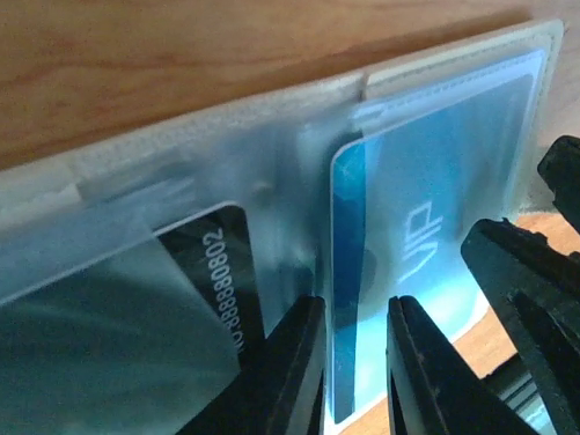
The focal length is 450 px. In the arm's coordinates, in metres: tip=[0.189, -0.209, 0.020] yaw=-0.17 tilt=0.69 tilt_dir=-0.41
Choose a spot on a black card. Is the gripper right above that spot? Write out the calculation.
Black card: at (208, 247)
Going straight down, the gripper lands at: (353, 323)
Gap right in the picture ~ -0.025 m
Gap up in the picture ~ 0.039 m
Picture right, in the arm's axes = (cos(yaw), sin(yaw)) = (cos(-0.17), sin(-0.17)) = (0.986, -0.169)
Picture up, in the arm's axes = (-sin(yaw), cos(yaw)) = (0.169, 0.986)
Move = gap right * picture right + gap up * picture up = -0.025 * (0.986, -0.169) + 0.039 * (0.169, 0.986) = (-0.018, 0.043) m
Target = tip + move = (0.189, -0.209) + (-0.018, 0.043) = (0.171, -0.166) m
Distance to move = sqrt((-0.018)**2 + 0.043**2) = 0.047 m
Lined up (within 0.02 m)? 0.047 >= 0.02, so no
